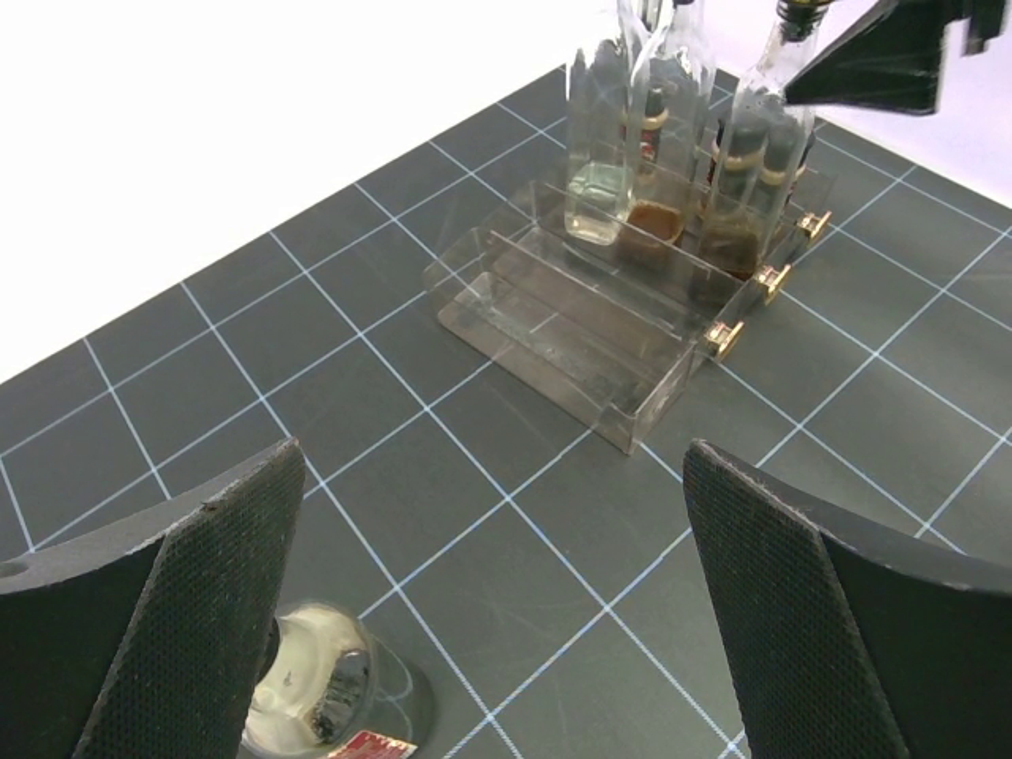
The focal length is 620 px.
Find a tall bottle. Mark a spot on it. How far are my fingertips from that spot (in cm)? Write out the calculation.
Where the fingertips would meet: pixel (493, 458), depth ≈ 14.9 cm
Tall bottle: pixel (761, 146), depth ≈ 42.6 cm
Forward = object depth − fingertip depth = 42.6 − 14.9 = 27.7 cm
Right of the fingertips ≈ 17.9 cm
Down from the fingertips ≈ -18.2 cm
Total distance = √(forward² + right² + down²) = √(27.7² + 17.9² + (-18.2)²) = 37.7 cm
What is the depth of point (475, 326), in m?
0.571
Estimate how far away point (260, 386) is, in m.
0.554
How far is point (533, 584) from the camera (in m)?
0.440
